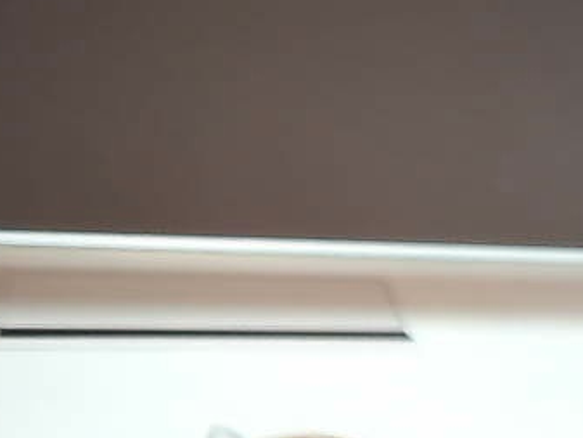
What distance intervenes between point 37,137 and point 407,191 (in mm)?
368

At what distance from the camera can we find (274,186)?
30.69 inches

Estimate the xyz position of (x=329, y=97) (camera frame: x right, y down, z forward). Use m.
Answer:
(0.036, -0.113, 0.733)

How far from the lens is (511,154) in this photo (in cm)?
80.7

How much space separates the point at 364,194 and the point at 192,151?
0.18 meters

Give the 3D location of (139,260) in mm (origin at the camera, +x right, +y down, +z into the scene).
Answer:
(-155, 42, 793)

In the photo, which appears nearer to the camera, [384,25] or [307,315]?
[384,25]

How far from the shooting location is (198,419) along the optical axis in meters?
0.62

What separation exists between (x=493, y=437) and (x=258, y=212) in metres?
0.30

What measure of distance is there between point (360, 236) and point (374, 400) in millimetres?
214

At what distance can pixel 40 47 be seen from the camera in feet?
2.16

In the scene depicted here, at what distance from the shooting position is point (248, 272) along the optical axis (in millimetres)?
806

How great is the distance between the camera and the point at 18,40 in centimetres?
65.2

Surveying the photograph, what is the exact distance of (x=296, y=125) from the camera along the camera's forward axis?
743 millimetres

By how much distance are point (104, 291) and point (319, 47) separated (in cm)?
30.2

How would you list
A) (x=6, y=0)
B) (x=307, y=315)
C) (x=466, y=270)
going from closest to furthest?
(x=6, y=0), (x=307, y=315), (x=466, y=270)

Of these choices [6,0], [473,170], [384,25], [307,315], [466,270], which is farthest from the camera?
[466,270]

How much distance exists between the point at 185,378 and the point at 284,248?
0.789ft

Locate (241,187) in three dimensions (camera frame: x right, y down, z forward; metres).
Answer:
(-0.050, -0.031, 0.773)

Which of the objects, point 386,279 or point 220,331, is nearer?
point 220,331

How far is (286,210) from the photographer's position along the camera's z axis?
0.80 meters

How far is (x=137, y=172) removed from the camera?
74.3 centimetres

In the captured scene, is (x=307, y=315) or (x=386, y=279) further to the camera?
(x=386, y=279)
